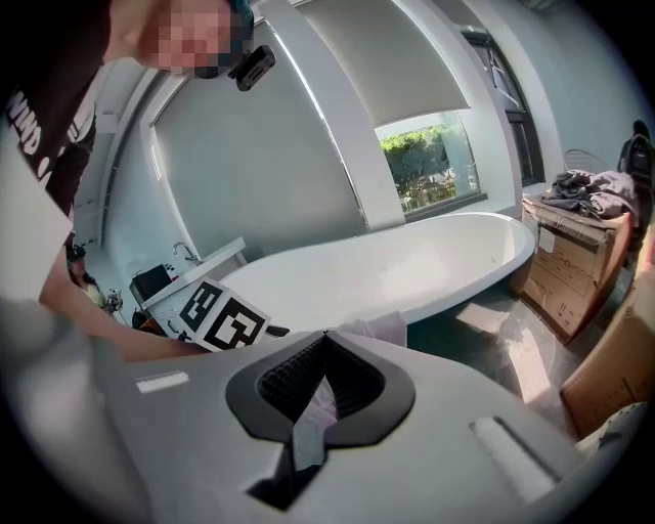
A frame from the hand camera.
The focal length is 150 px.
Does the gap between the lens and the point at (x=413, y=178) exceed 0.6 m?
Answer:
yes
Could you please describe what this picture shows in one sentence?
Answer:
A wide-angle view from a gripper shows a bright room with a white bathtub, a person leaning in from the left beside a black-and-white marker, and cardboard boxes on the right with clothes piled on one of them.
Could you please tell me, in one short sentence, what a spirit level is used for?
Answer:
A spirit level is used to check whether a surface is perfectly horizontal or vertical.
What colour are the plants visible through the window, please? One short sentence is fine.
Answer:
The plants outside the window are green.
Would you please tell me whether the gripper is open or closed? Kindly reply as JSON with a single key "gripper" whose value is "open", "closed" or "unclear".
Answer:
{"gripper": "unclear"}
